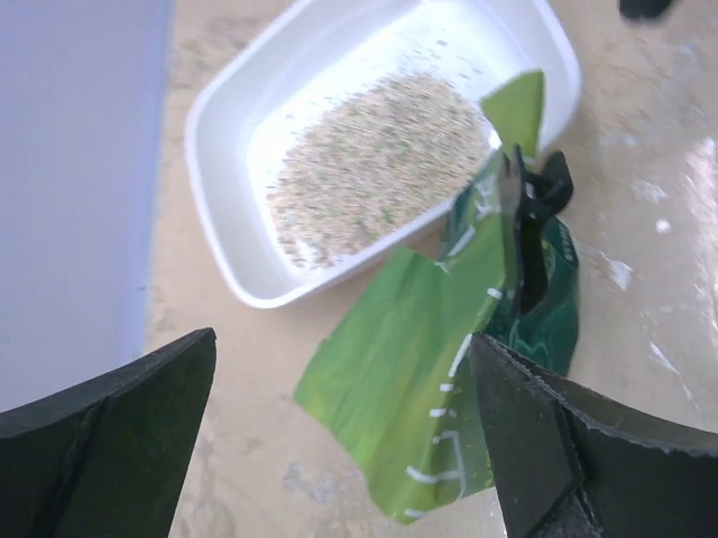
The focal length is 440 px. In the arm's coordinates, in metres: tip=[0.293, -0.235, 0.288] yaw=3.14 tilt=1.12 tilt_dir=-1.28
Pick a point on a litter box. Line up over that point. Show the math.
Litter box: pixel (328, 49)
Going straight down, the gripper lands at: (423, 349)
Error right in the image ~ -0.167 m
Error up in the image ~ 0.336 m
Image right, in the arm's axes = (cos(yaw), sin(yaw)) = (cos(3.14), sin(3.14)) = (-1.000, 0.002)
Image up, in the arm's axes = (-sin(yaw), cos(yaw)) = (-0.002, -1.000)
Move = error right * image right + error up * image up = -0.167 * (-1.000, 0.002) + 0.336 * (-0.002, -1.000) = (0.166, -0.336) m
Goal = tip + move = (0.293, -0.235) + (0.166, -0.336) = (0.459, -0.571) m
Distance to move = sqrt(0.166**2 + (-0.336)**2) = 0.375 m
Already lined up (within 0.02 m)? 0.375 >= 0.02, so no
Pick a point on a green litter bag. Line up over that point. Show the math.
Green litter bag: pixel (387, 383)
Going straight down, the gripper lands at: (423, 349)
Error right in the image ~ -0.026 m
Error up in the image ~ -0.017 m
Image right, in the arm's axes = (cos(yaw), sin(yaw)) = (cos(3.14), sin(3.14)) = (-1.000, 0.002)
Image up, in the arm's axes = (-sin(yaw), cos(yaw)) = (-0.002, -1.000)
Move = error right * image right + error up * image up = -0.026 * (-1.000, 0.002) + (-0.017) * (-0.002, -1.000) = (0.026, 0.017) m
Goal = tip + move = (0.293, -0.235) + (0.026, 0.017) = (0.319, -0.218) m
Distance to move = sqrt(0.026**2 + 0.017**2) = 0.031 m
Already lined up (within 0.02 m)? 0.031 >= 0.02, so no
